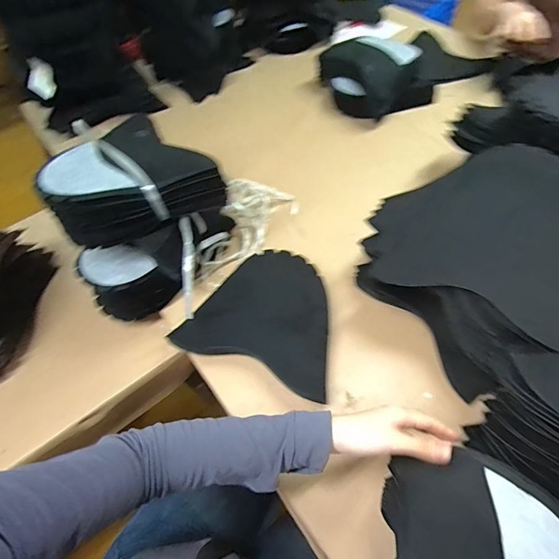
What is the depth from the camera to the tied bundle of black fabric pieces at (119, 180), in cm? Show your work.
Opposite edges: (66, 234), (211, 159)
Physical size across the view ≈ 25.7 cm
Size in the image = √((211 − 66)² + (234 − 159)²) = 163 px
Focal length ≈ 360 px
Distance = focal length × physical size / size in the image = 360 × 25.7 / 163 = 56.8 cm
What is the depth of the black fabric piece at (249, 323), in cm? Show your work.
Opposite edges: (167, 335), (328, 335)
Physical size across the view ≈ 27.1 cm
Size in the image = 328 − 167 = 161 px
Distance = focal length × physical size / size in the image = 360 × 27.1 / 161 = 60.6 cm
